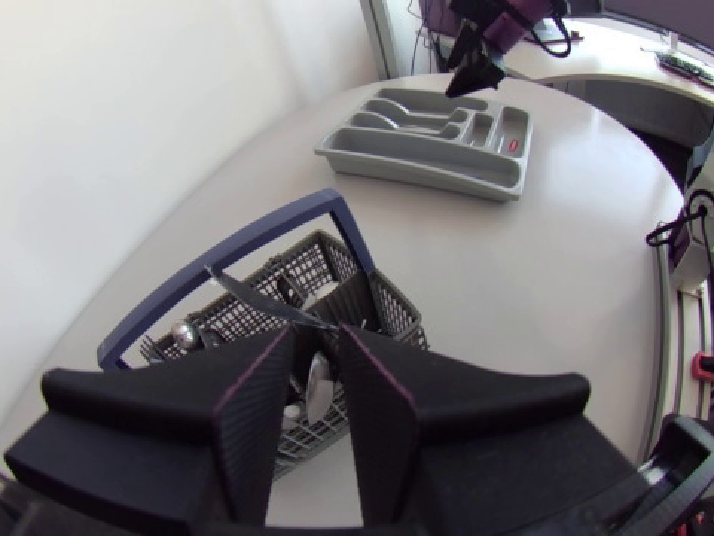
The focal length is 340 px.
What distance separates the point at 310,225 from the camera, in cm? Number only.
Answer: 53.0
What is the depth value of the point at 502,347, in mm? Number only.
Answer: 340
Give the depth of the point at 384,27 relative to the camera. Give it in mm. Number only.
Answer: 764
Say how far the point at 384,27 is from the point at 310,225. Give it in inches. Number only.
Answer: 26.0
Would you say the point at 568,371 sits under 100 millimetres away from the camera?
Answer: no
